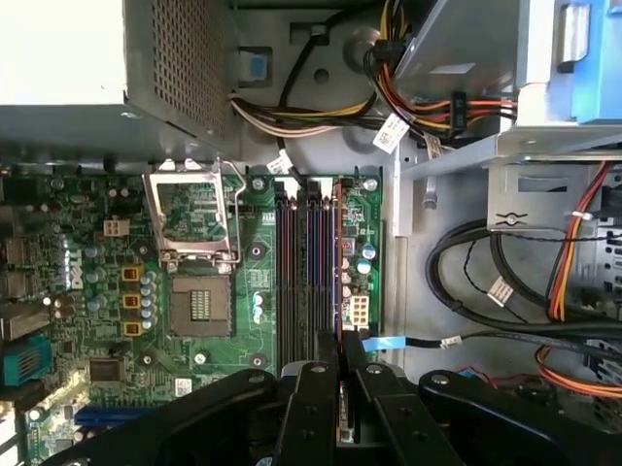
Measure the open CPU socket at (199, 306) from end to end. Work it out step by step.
Actual size ~ 4.0 cm
Edge pixels: (170, 306), (230, 306)
Size in pixels = 230 - 170 = 60 px
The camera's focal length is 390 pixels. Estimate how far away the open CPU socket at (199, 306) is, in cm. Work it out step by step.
Distance from the camera = focal length * actual size / size in pixels = 390 * 4.0 / 60 = 26.0 cm
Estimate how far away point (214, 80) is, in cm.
19.2
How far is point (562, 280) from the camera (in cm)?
20.2
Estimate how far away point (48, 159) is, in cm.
23.9
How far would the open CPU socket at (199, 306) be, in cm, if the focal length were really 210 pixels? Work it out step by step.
Distance from the camera = focal length * actual size / size in pixels = 210 * 4.0 / 60 = 14.0 cm
